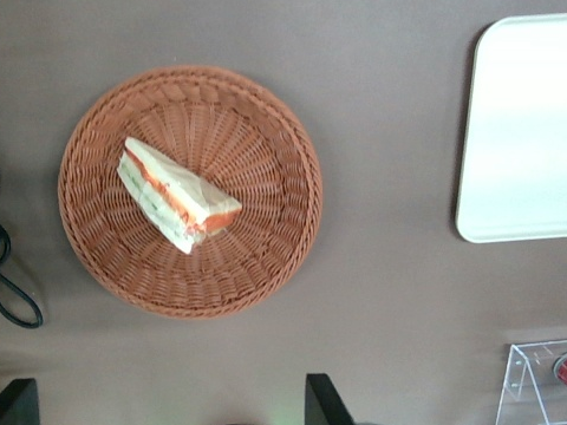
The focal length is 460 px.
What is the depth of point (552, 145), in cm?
55.0
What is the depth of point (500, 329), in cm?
64.5
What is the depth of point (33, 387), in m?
0.140
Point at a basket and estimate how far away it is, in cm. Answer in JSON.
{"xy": [206, 116], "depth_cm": 51.7}
